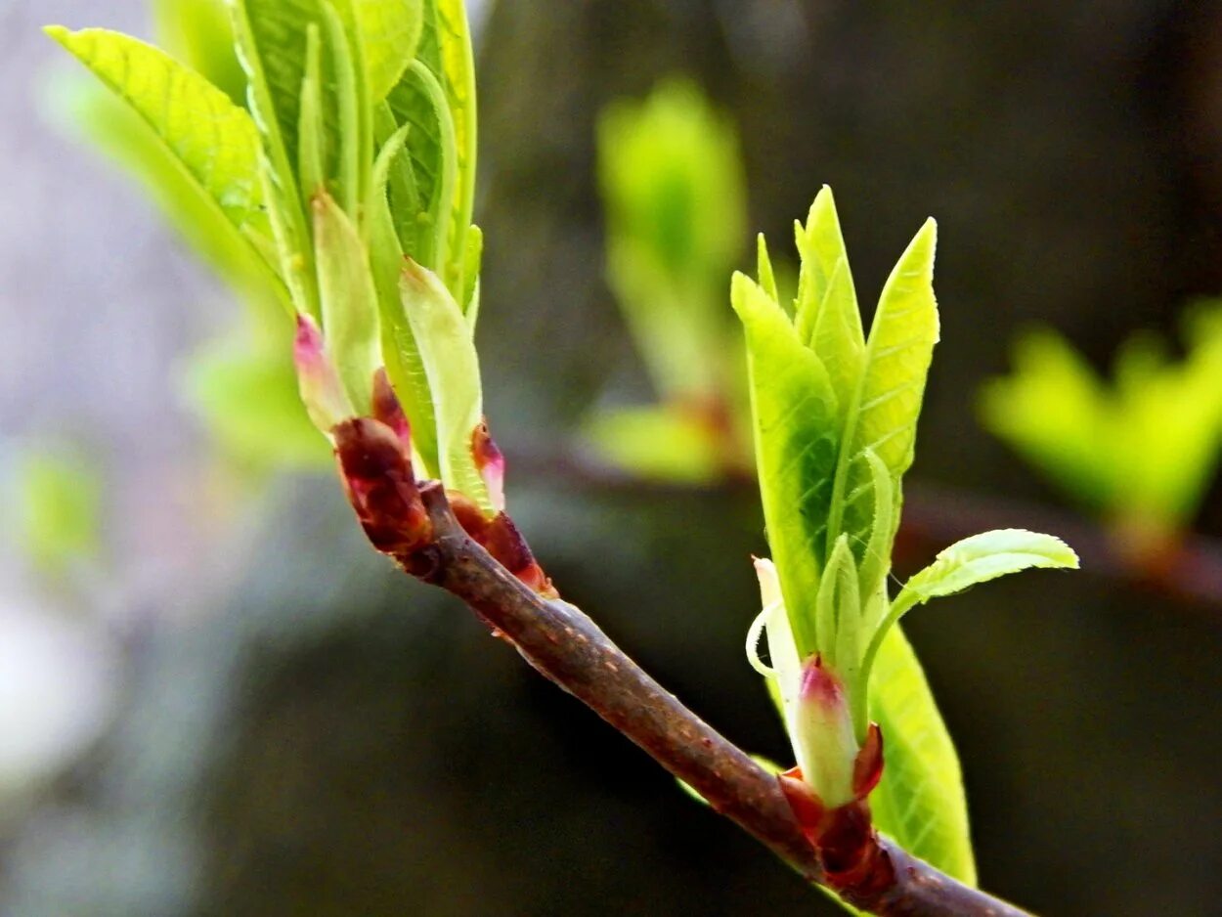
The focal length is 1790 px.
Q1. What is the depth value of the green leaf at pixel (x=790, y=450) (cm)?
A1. 8.8 centimetres

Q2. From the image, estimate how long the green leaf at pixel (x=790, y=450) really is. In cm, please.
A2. 1.8 centimetres

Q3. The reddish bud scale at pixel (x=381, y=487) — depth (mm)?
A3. 84 millimetres

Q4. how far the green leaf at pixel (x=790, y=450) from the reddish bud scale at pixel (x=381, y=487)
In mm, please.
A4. 20 millimetres

